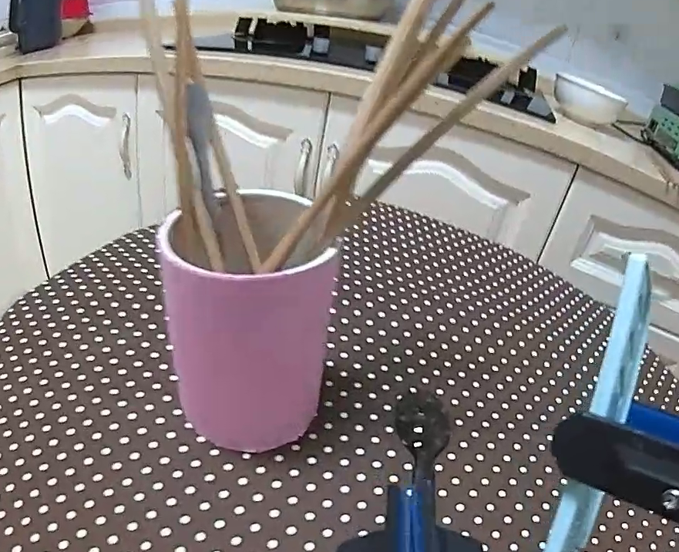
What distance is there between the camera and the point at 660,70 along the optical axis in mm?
963

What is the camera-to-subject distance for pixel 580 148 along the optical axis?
25.56 inches

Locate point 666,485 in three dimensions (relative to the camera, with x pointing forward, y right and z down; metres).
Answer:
(0.081, 0.074, 0.044)

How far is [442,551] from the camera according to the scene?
0.280 ft

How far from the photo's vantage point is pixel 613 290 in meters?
0.74

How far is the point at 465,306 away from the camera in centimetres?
37.0

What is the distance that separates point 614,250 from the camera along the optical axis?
71.0cm

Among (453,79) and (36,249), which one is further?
(36,249)

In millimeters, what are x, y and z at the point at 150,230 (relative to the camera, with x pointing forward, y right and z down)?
(413, -173, -48)

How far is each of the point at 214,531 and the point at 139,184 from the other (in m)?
0.91

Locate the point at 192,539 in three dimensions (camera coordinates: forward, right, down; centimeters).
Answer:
(18.9, -7.3, 11.7)

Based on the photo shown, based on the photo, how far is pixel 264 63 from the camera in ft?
2.46

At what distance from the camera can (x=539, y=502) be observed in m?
0.23

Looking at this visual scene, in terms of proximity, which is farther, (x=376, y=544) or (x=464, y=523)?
(x=464, y=523)

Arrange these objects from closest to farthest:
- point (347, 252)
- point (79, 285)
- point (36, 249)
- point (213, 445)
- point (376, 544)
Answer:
point (376, 544)
point (213, 445)
point (79, 285)
point (347, 252)
point (36, 249)

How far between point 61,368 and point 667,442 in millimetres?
315

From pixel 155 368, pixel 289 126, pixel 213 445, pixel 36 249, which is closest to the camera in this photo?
pixel 213 445

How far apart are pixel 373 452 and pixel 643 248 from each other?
680mm

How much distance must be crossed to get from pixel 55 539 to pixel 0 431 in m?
0.09

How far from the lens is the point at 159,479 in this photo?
21.3 cm

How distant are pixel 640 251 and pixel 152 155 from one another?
937 millimetres

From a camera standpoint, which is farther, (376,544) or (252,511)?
(252,511)

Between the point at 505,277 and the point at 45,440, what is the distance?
390 mm
